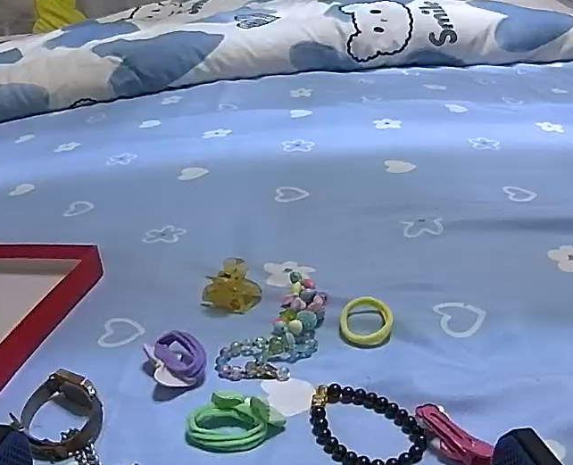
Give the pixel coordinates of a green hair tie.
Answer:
(235, 419)

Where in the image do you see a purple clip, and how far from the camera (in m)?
(178, 357), 0.355 m

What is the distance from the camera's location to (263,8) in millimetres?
1234

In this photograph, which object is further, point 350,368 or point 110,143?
point 110,143

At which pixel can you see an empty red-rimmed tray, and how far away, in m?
[87,270], 0.451 m

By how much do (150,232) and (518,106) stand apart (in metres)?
0.625

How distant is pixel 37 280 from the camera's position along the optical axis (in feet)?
1.567

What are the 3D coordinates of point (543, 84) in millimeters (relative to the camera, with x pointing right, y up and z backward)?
(493, 289, -948)

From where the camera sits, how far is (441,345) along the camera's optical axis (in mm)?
348

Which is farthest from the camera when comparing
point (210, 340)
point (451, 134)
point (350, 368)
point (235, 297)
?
point (451, 134)

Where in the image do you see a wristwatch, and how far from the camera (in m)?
(67, 413), 0.316 m

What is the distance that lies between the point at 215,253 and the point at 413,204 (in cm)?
20.2

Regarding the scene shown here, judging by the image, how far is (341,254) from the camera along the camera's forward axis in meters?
0.468

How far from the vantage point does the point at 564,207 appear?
1.689 feet

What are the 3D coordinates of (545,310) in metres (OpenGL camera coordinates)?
(0.191, -0.054, -0.371)

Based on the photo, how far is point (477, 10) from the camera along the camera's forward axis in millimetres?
1126

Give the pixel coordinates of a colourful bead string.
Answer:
[293, 328]

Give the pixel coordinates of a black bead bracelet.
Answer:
(369, 431)

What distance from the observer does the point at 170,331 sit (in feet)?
1.198

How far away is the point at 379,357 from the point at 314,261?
13.5 cm

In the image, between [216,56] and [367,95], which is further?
[216,56]

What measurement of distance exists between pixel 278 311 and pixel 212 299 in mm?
53

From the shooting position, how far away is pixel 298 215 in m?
0.540
